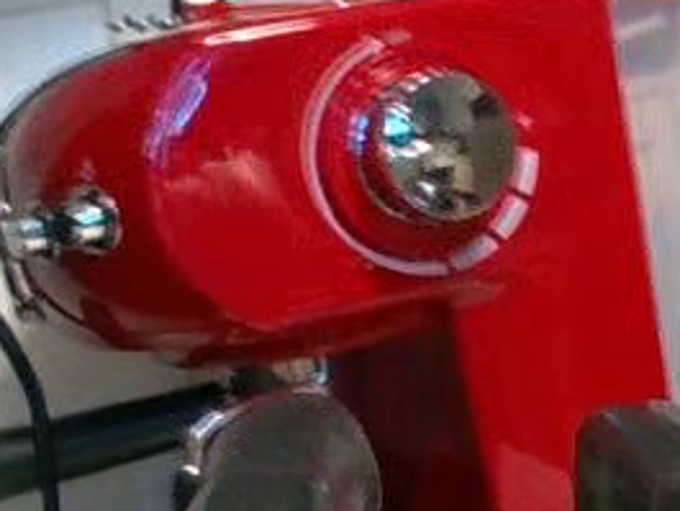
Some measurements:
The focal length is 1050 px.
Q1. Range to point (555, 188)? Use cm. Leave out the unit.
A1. 30.7

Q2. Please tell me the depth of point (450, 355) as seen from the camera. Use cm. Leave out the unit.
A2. 31.0

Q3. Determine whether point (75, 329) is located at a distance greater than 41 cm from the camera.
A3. nope

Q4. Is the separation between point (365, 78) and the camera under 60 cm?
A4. yep

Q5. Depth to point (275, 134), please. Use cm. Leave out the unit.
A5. 27.4

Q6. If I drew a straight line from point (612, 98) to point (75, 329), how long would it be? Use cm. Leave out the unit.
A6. 17.1

